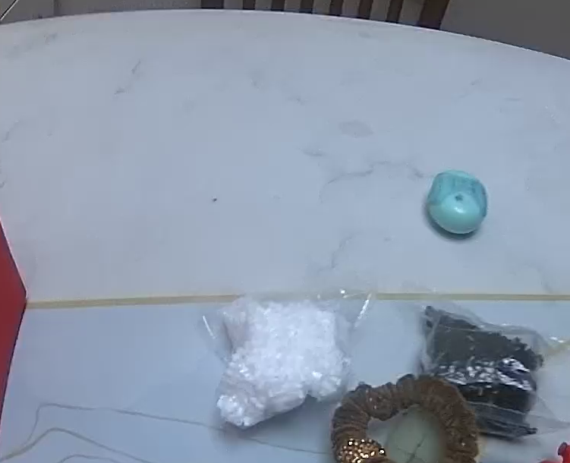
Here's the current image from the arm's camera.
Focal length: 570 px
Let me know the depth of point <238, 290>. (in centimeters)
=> 24.5
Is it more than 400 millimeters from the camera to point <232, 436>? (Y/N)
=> N
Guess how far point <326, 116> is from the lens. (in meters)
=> 0.347
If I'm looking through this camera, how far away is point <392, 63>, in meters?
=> 0.411
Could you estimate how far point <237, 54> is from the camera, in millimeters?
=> 398
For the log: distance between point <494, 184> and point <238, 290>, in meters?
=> 0.167
